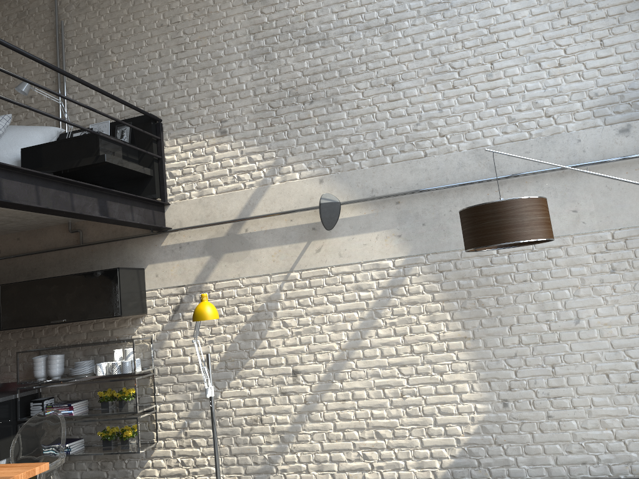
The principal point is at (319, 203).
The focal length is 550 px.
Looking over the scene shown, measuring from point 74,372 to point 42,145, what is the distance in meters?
2.03

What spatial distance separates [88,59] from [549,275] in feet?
15.8

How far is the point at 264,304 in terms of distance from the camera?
15.7ft

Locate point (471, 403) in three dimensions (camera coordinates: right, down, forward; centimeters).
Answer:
(116, 152, 420)

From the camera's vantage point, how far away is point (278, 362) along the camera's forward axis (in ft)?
15.3

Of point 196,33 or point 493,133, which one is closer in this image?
point 493,133

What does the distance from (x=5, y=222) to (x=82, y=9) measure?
2357mm

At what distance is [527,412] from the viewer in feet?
13.4

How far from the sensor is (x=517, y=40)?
14.7ft

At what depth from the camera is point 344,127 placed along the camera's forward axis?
4786 millimetres

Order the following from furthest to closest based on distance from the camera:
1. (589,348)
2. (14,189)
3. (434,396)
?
1. (434,396)
2. (589,348)
3. (14,189)

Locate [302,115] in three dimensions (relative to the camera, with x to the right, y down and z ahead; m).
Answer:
(-0.15, -0.79, 4.91)

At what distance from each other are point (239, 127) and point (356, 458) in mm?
2993

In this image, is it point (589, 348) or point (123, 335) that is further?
point (123, 335)

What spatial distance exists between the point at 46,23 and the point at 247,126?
2696mm

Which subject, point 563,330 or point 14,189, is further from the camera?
point 563,330

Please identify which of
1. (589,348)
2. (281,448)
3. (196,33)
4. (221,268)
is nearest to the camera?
(589,348)

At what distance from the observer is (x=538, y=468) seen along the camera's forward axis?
13.2ft

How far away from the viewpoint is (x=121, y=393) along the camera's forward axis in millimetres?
4814

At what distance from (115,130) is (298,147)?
1829mm

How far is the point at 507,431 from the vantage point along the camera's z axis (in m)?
4.11

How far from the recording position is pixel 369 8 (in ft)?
16.0

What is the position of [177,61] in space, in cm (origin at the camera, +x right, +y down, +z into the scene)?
(-138, -138, 536)
